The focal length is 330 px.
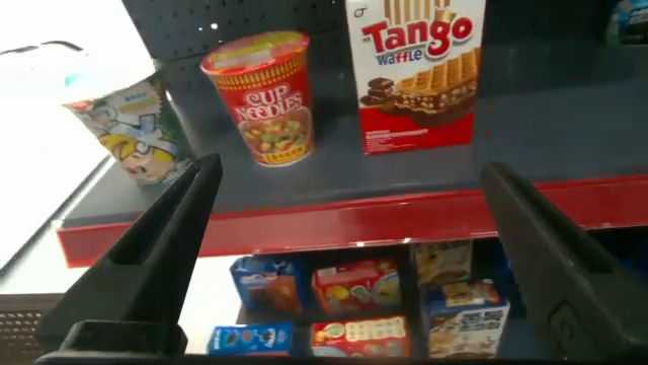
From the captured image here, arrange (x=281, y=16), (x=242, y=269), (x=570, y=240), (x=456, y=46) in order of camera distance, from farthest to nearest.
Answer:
1. (x=242, y=269)
2. (x=281, y=16)
3. (x=456, y=46)
4. (x=570, y=240)

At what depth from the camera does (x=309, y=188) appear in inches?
11.37

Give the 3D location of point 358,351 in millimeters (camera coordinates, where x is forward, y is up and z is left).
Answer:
(511, -253, -49)

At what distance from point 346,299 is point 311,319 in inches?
3.14

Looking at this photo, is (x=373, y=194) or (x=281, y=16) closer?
(x=373, y=194)

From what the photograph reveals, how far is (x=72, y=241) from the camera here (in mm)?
311

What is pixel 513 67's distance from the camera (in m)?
0.399

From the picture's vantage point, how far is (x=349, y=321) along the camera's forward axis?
539 millimetres

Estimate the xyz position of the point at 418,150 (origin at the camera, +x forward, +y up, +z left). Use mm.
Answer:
(305, 34, -84)

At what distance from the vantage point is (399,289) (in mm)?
603

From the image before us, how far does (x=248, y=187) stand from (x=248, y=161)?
0.134 feet

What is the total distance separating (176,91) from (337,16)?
28.9cm

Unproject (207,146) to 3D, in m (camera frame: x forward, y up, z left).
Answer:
(0.377, 0.046, 0.137)

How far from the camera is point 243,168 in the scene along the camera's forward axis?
33.0cm

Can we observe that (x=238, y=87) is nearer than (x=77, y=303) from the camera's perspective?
No

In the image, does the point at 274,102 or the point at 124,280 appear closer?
the point at 124,280

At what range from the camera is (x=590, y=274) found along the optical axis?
0.079m

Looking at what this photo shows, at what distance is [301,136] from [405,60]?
0.112 m

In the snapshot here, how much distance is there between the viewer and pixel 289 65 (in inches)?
10.34

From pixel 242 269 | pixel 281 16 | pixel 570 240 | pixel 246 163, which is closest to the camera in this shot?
pixel 570 240

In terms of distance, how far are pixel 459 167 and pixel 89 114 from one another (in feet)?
1.028

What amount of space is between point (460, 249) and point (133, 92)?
1.819 ft

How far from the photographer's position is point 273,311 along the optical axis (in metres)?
0.650
